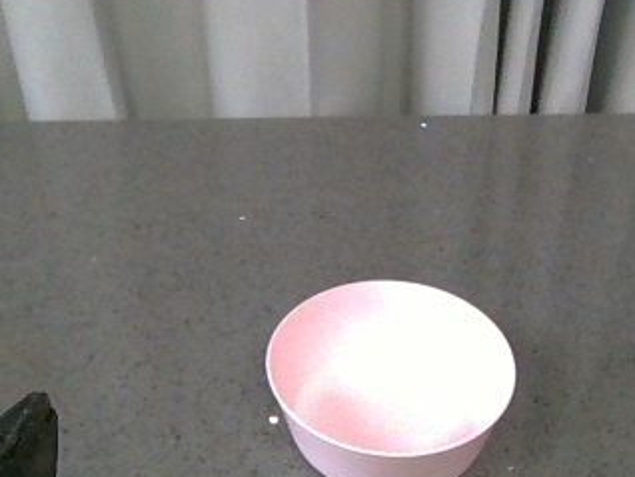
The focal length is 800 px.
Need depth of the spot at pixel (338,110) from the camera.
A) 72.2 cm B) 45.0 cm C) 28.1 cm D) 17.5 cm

A)

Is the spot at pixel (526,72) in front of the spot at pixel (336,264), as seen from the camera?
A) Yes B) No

B)

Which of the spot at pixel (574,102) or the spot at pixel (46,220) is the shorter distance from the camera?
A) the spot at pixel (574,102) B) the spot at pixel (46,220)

B)

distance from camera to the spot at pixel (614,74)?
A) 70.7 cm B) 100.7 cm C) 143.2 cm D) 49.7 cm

A)

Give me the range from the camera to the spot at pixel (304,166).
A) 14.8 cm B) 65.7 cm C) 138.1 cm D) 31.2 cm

B)

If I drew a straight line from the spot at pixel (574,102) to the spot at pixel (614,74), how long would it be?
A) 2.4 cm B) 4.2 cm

B)

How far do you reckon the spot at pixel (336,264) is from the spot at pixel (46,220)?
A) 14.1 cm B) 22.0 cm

B)

